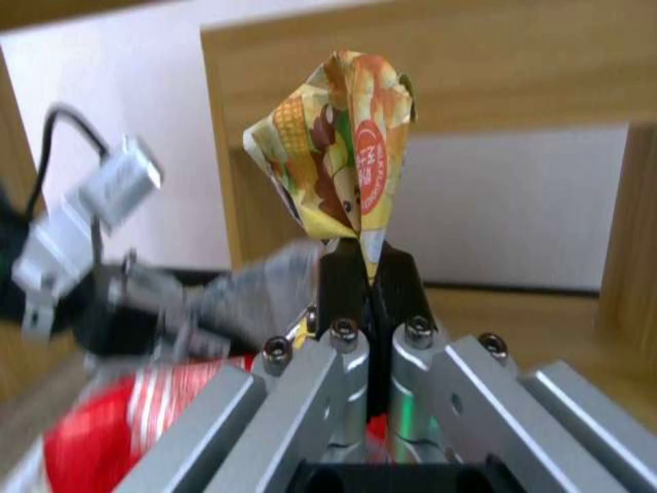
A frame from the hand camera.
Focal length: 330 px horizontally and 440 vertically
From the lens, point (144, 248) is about 1048 millimetres away.
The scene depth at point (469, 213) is 753 millimetres.
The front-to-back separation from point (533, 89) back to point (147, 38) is 576 millimetres.
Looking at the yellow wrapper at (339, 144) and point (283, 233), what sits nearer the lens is the yellow wrapper at (339, 144).
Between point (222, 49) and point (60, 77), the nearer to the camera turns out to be point (222, 49).
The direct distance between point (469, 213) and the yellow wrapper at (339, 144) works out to 698 millimetres.
